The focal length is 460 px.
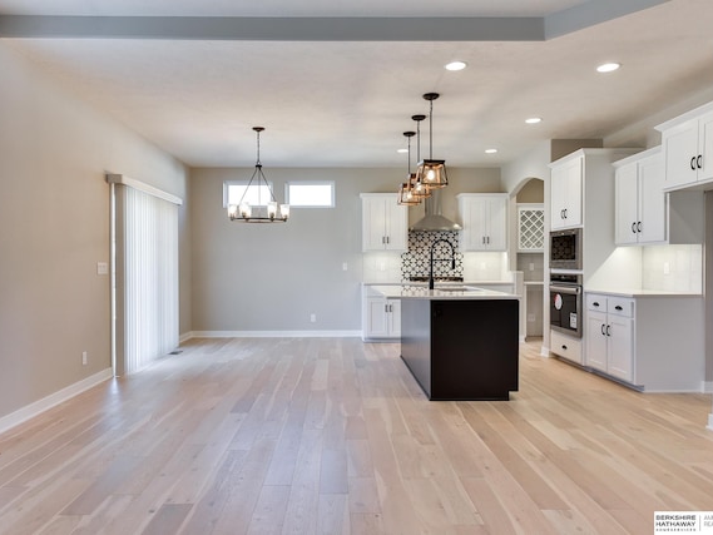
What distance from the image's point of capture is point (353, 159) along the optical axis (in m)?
7.05

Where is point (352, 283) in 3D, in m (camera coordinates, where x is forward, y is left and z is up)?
(7.60, 0.07, -0.27)

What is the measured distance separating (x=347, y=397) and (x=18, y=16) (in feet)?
12.6

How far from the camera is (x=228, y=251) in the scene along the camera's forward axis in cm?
754

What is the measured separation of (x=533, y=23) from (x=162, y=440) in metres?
3.88

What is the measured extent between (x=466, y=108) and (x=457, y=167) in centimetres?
312

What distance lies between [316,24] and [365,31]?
1.13 feet

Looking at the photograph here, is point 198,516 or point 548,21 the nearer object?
point 198,516

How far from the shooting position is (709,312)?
4.37 m

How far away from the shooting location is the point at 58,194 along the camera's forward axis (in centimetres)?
393

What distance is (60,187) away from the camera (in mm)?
3973

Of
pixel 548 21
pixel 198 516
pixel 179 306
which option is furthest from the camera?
pixel 179 306

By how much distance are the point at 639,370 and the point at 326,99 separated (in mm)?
3882

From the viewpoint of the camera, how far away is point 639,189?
4.73m

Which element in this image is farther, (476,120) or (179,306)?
(179,306)

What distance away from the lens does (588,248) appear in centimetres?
522

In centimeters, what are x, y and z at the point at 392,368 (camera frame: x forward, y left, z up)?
(534, -41, -117)

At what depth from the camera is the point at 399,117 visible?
195 inches

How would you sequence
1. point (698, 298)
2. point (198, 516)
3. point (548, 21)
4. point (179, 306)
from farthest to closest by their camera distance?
point (179, 306)
point (698, 298)
point (548, 21)
point (198, 516)

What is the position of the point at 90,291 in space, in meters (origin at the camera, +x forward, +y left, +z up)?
(4.48, 2.62, -0.23)

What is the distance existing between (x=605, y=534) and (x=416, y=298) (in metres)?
2.29

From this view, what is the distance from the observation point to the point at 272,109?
4.66 meters

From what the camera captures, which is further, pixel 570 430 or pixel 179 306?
pixel 179 306
